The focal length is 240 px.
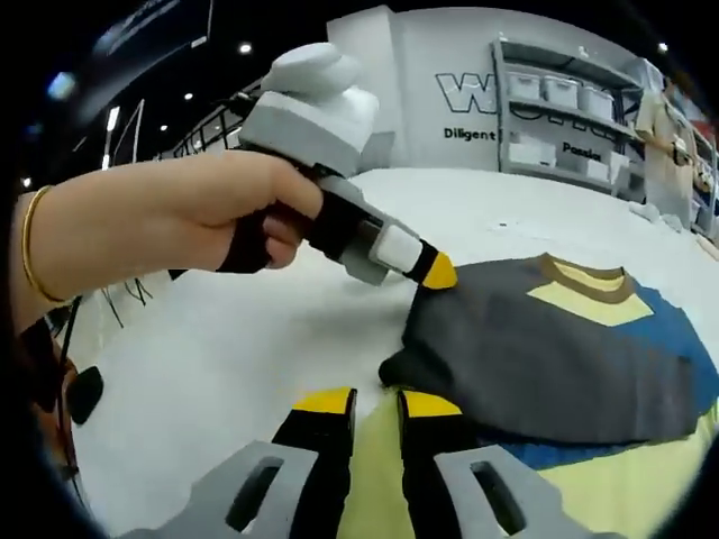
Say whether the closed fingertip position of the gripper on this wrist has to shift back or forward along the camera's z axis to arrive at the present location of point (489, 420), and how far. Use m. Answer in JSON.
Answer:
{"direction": "back", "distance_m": 0.037}

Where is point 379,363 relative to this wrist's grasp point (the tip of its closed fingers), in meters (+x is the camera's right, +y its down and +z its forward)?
(-0.007, -0.003, 0.019)

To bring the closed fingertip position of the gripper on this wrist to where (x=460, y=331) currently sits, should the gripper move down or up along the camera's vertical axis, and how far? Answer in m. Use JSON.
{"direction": "up", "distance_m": 0.022}

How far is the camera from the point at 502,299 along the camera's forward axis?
173 millimetres

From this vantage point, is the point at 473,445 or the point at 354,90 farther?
the point at 354,90

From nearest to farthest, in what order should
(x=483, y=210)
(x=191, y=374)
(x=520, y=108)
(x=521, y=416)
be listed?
(x=521, y=416) → (x=191, y=374) → (x=483, y=210) → (x=520, y=108)

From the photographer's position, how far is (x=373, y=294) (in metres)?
0.209

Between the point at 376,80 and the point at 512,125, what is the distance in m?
1.388

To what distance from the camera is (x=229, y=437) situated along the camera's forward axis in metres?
0.104

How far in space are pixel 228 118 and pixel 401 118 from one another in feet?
11.905

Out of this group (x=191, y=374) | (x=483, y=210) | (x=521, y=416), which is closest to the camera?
(x=521, y=416)

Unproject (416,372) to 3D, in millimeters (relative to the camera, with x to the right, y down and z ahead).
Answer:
(23, 48, 118)

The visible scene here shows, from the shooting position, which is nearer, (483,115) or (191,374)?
(191,374)

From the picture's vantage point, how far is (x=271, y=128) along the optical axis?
0.287ft

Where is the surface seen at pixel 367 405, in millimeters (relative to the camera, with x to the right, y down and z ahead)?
(-3, 70, 122)

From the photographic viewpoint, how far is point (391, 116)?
1849 millimetres

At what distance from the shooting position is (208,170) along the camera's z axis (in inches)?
2.89

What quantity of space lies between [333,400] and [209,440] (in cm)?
10.1

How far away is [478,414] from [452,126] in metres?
2.567

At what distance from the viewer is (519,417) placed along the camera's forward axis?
0.090m

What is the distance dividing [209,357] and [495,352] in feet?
0.723

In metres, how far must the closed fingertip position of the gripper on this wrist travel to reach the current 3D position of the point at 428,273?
0.071

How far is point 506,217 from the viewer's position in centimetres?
33.4

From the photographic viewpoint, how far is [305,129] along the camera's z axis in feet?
0.302

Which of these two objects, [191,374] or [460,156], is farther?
[460,156]

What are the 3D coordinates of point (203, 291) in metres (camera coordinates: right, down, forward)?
(-0.224, 0.013, 0.258)

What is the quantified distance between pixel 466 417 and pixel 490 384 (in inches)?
1.06
